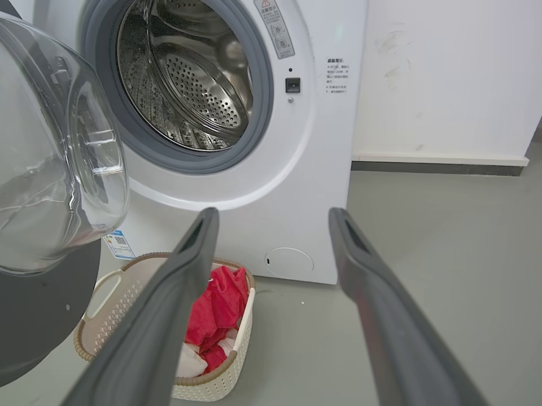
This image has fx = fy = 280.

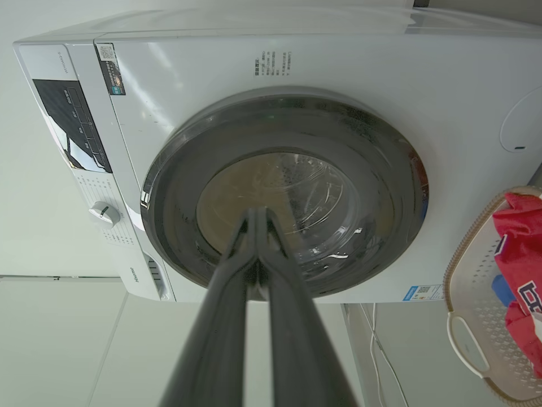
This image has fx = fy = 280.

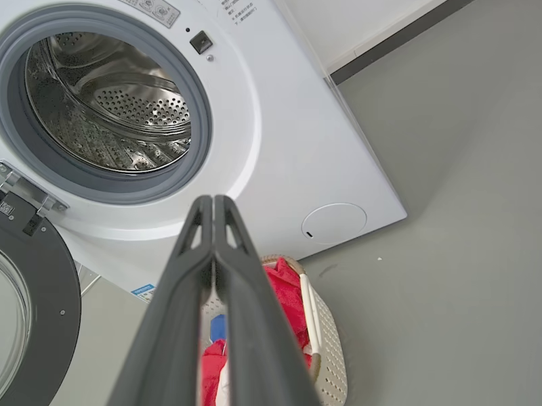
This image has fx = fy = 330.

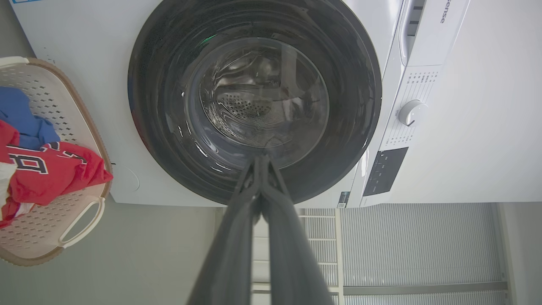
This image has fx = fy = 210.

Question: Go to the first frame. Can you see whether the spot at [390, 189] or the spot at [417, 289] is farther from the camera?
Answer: spot at [390, 189]

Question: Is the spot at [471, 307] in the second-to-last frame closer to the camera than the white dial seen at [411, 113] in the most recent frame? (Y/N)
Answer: N.

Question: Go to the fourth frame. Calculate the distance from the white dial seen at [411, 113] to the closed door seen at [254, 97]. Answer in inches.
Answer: 13.8

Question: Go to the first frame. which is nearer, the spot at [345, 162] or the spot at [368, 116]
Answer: spot at [345, 162]

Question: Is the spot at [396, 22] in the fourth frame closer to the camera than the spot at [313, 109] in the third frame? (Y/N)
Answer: Y.

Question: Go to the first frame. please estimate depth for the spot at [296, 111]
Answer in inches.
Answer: 17.5

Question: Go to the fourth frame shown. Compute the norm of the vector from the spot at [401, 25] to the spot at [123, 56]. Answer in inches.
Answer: 20.6

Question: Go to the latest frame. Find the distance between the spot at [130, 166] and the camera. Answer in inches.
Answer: 21.6

